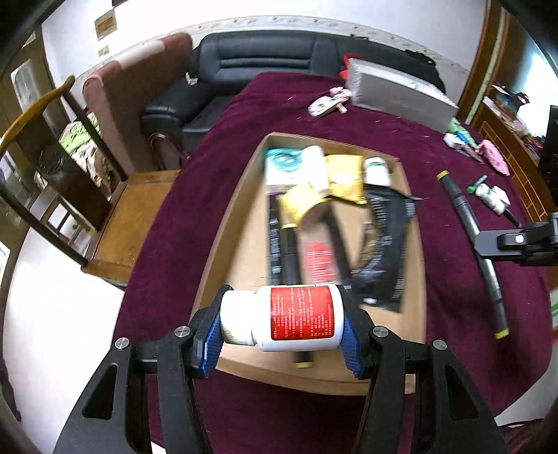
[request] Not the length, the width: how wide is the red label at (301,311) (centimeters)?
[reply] 2.7
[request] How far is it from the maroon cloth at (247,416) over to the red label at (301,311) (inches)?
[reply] 5.5
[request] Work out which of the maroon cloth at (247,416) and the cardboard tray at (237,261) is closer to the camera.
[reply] maroon cloth
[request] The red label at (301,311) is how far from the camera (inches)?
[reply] 3.5
